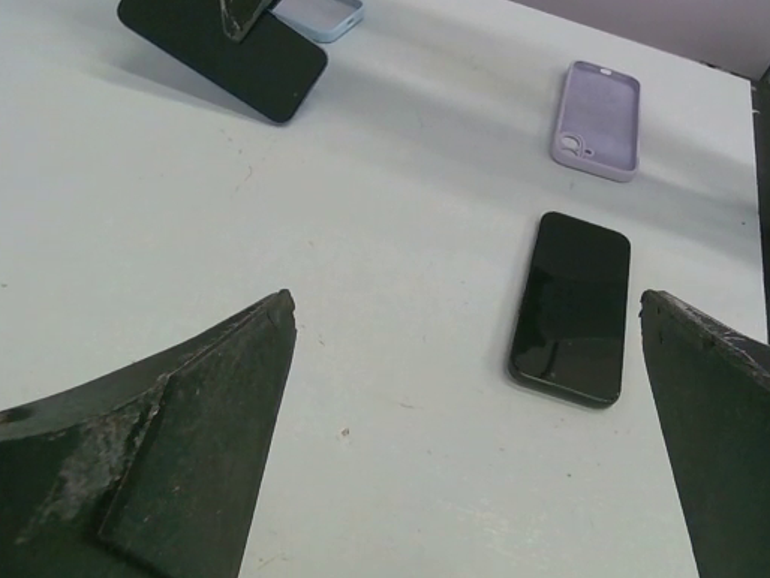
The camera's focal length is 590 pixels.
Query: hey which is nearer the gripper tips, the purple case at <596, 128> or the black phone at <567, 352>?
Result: Closest is the black phone.
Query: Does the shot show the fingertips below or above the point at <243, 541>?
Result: The fingertips appear above the point at <243, 541> in the shot.
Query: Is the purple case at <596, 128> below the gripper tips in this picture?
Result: No.
